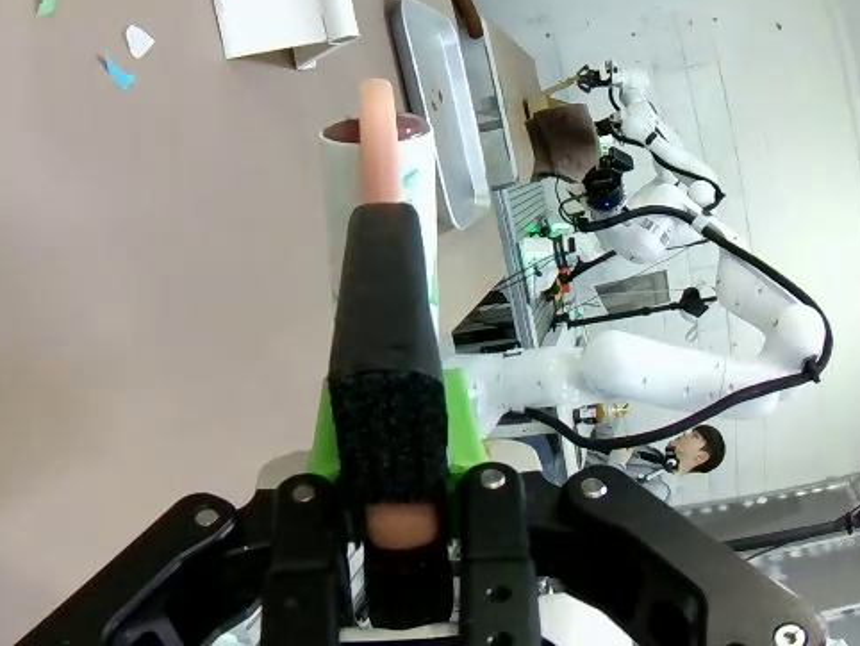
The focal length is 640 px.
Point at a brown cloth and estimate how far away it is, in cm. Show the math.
Pixel: (564, 136)
Endpoints: (532, 147), (596, 140)
Apparent size = √((596 - 532)² + (147 - 140)²) = 64 px
Actual size ≈ 11.4 cm
Depth = focal length × actual size / apparent size = 640 × 11.4 / 64 = 114.0 cm
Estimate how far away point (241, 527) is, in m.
0.102
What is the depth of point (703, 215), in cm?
124.6
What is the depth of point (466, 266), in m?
1.047
